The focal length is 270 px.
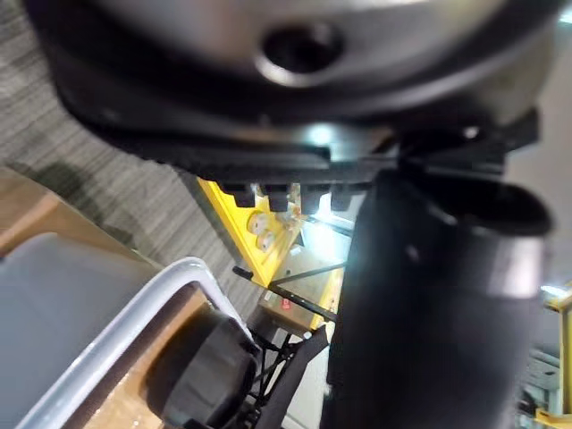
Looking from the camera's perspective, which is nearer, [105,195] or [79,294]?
[79,294]

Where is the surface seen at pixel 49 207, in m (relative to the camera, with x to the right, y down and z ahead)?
(-0.462, -0.051, 0.489)

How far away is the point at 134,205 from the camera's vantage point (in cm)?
86.8

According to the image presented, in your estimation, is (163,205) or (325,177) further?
(163,205)

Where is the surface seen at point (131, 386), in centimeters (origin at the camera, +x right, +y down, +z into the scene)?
(-20.3, 17.9, 32.4)

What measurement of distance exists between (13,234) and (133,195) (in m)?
0.418

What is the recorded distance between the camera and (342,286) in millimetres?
63

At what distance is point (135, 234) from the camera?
2.971ft

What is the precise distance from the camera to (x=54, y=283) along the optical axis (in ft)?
1.257

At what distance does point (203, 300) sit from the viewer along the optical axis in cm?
39.7

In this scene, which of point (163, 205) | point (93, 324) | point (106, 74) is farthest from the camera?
point (163, 205)

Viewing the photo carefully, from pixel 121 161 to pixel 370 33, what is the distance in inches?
37.01

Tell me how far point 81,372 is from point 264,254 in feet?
3.284

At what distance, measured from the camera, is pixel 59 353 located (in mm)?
301

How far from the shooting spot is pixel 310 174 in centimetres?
6.2

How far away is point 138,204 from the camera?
88.2 cm

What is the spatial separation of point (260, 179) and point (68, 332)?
38.3cm

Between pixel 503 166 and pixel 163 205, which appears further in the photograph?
pixel 163 205

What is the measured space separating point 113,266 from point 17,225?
0.246 meters

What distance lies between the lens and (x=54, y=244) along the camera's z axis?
1.488 feet

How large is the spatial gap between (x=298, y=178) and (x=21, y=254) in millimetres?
608

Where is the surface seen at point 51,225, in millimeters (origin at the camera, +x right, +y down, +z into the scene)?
(-462, -19, 494)

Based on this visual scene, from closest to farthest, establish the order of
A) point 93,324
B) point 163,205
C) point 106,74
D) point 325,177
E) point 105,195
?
point 106,74
point 325,177
point 93,324
point 105,195
point 163,205
